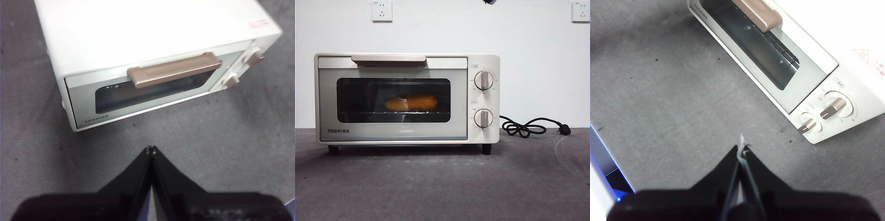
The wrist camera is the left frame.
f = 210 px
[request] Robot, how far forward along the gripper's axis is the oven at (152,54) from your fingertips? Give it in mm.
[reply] 167mm ahead.
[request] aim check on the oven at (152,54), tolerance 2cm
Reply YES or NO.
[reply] NO
